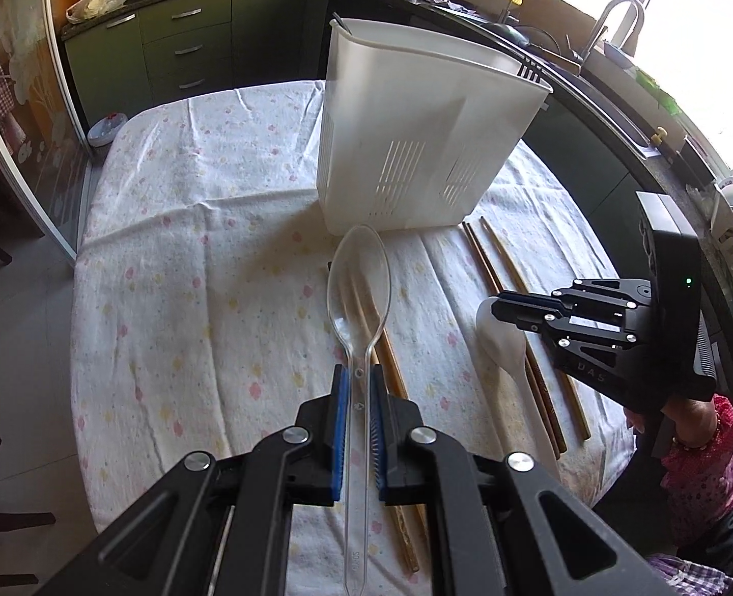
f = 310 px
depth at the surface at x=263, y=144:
28.8 cm.
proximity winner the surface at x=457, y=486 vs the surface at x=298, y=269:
The surface at x=457, y=486.
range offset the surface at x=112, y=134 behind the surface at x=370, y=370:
86.0 cm.
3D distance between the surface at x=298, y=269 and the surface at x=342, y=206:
5.7 cm.
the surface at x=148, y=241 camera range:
21.2 cm.
